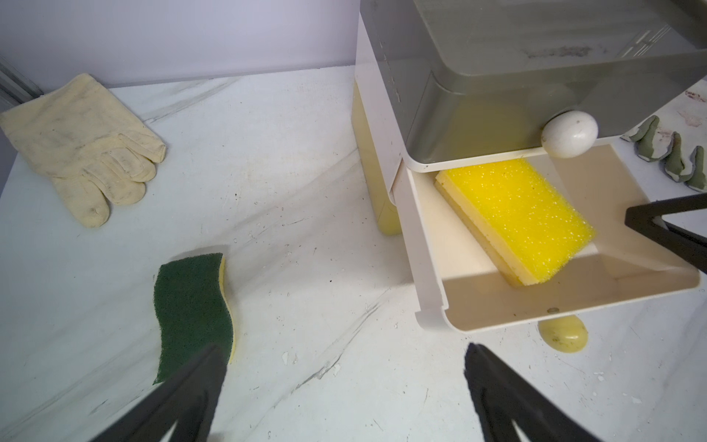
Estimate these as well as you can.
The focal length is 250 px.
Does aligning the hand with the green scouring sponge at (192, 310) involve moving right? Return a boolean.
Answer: False
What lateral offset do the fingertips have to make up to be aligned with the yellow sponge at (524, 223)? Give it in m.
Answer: Close to 0.144 metres to the right.
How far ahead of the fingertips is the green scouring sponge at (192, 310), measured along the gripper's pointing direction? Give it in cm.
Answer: Approx. 12.7 centimetres.
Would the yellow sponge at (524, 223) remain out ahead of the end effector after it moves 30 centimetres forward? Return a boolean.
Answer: False
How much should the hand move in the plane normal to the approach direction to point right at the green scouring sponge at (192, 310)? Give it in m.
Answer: Move 0.160 metres to the left and 0.109 metres down.
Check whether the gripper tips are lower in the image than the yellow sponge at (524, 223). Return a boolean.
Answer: True.
